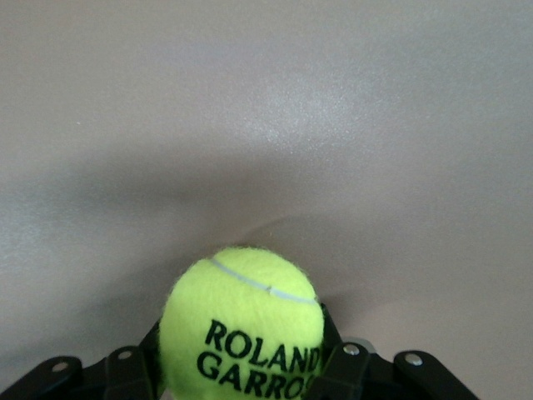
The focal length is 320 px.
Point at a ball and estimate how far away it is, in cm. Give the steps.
Pixel: (241, 324)
Endpoints: (160, 323), (323, 323)
Apparent size = 323 - 160 = 163 px
Physical size ≈ 6.3 cm
Distance = focal length × physical size / apparent size = 320 × 6.3 / 163 = 12.4 cm
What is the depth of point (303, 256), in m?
0.160
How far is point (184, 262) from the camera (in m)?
0.156
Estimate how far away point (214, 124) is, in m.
0.149
